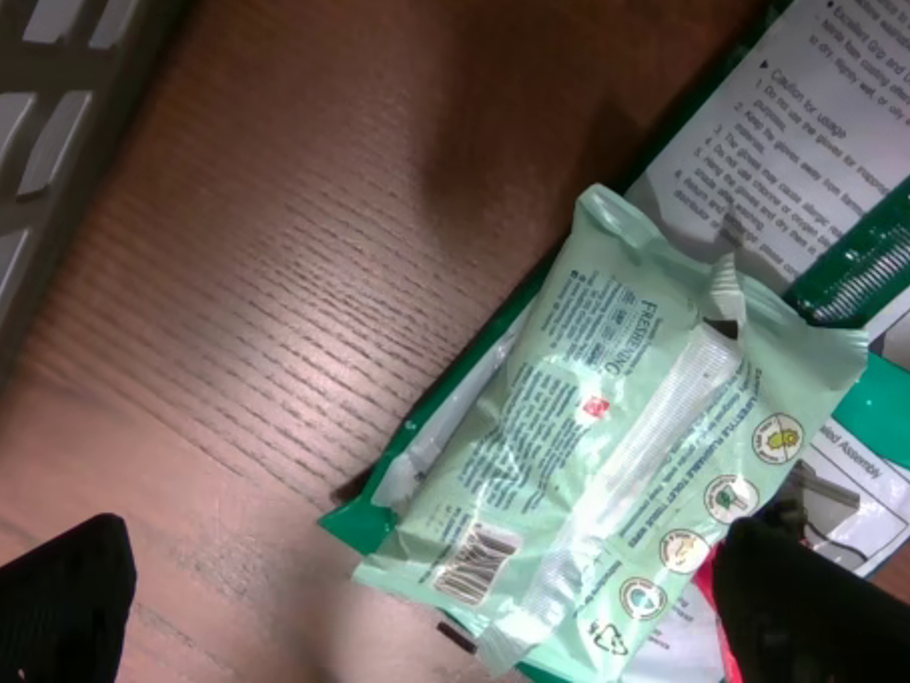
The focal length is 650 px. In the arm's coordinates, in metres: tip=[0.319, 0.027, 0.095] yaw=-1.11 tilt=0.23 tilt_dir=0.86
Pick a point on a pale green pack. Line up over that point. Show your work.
Pale green pack: pixel (668, 385)
Going straight down, the gripper lands at: (446, 348)
Gap right in the image ≈ 0.055 m
Gap up in the image ≈ 0.004 m
Image right, in the arm's axes = (cos(yaw), sin(yaw)) = (cos(-1.11), sin(-1.11)) = (0.445, -0.896)
Image up, in the arm's axes = (-sin(yaw), cos(yaw)) = (0.896, 0.445)
Move = gap right × image right + gap up × image up = 0.055 × (0.445, -0.896) + 0.004 × (0.896, 0.445) = (0.028, -0.048) m
Target = tip + move = (0.319, 0.027) + (0.028, -0.048) = (0.347, -0.021) m
Distance to move = √(0.028² + (-0.048)²) = 0.056 m
Lined up before the move (within 0.02 m)? 0.056 ≥ 0.02, so no
